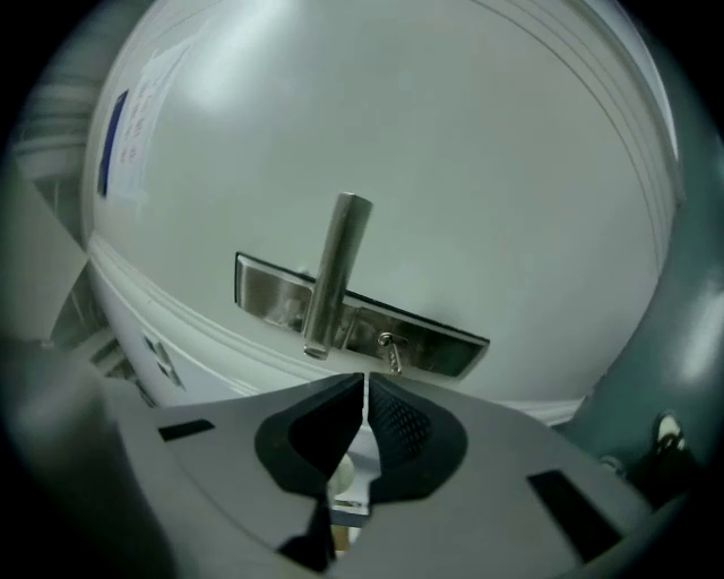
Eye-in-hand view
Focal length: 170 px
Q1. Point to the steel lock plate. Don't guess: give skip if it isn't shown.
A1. x=364, y=323

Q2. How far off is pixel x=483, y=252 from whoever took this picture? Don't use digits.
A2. Fifteen centimetres.

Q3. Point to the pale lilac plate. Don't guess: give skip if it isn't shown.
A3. skip

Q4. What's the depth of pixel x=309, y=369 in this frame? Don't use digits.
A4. Twenty-three centimetres.

